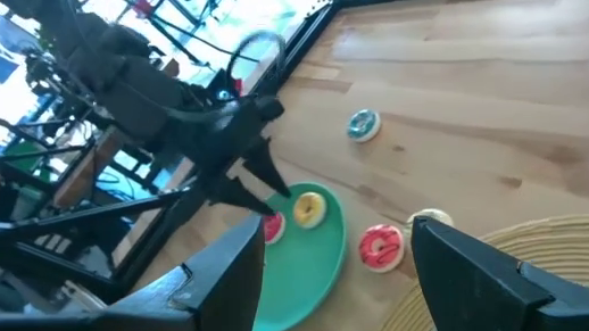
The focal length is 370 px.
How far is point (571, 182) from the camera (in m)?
0.313
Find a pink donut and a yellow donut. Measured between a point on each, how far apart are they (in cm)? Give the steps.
Pink donut: pixel (382, 248), depth ~ 37.8 cm
Yellow donut: pixel (308, 209), depth ~ 47.2 cm
Gap across the image ~ 8.2 cm
Depth gap = 47.2 - 37.8 = 9.4 cm
Distance = sqrt(gap across the image**2 + depth gap**2) = sqrt(8.2**2 + 9.4**2) = 12.5 cm
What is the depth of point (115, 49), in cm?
35.7
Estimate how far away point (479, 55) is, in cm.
46.0
